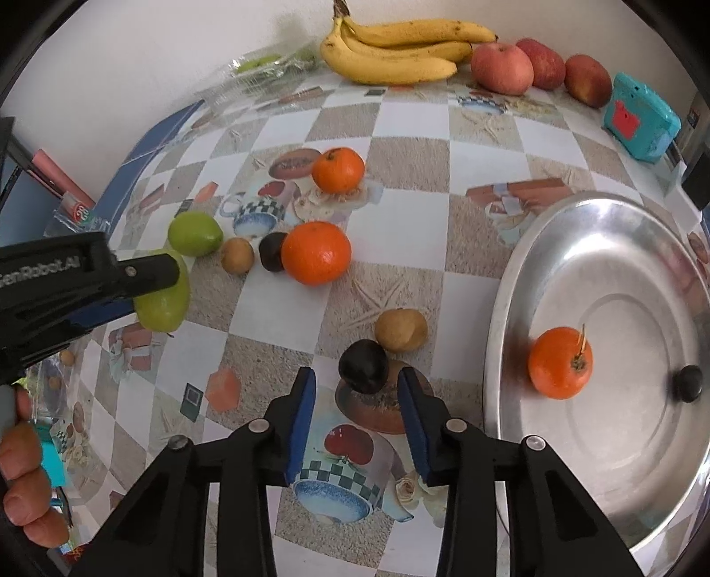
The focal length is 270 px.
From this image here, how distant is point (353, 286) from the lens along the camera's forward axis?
164mm

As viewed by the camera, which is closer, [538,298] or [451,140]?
[538,298]

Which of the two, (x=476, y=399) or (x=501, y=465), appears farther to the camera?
(x=476, y=399)

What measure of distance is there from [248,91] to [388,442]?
20.22 inches

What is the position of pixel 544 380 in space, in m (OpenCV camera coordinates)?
(0.089, 0.035, 0.101)

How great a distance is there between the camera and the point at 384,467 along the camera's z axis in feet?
0.406

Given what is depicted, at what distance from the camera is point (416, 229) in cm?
16.6

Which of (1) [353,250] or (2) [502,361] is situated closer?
(2) [502,361]

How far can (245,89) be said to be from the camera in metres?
0.336

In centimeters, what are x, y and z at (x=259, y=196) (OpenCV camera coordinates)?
(-8.0, -9.3, 21.0)

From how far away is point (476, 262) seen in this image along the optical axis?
0.493 feet

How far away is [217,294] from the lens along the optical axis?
0.187 m

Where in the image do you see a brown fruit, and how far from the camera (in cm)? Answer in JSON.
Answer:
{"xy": [400, 329], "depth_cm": 12.6}

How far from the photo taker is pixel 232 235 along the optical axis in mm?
204

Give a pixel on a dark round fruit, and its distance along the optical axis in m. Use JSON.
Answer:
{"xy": [364, 365], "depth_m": 0.124}

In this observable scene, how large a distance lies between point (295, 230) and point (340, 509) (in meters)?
0.161

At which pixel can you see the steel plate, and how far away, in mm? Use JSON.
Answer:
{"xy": [502, 320], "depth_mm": 106}

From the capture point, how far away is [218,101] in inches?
13.61

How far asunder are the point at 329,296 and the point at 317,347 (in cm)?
3.1

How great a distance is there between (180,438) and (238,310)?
121mm
